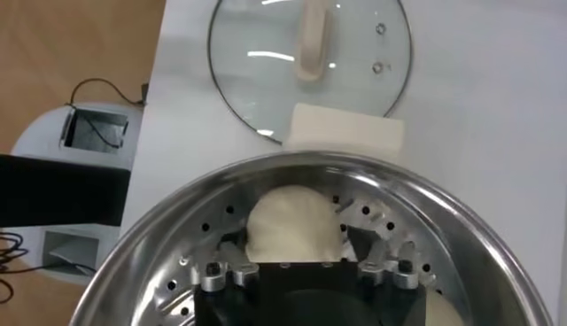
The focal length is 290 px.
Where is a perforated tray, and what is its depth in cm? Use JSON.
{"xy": [178, 265], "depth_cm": 24.4}
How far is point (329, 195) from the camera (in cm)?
24.8
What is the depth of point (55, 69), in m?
1.14
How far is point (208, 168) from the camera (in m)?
0.39
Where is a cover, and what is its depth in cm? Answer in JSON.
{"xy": [310, 61], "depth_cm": 36.0}
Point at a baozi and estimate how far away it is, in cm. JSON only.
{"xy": [292, 223], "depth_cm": 22.8}
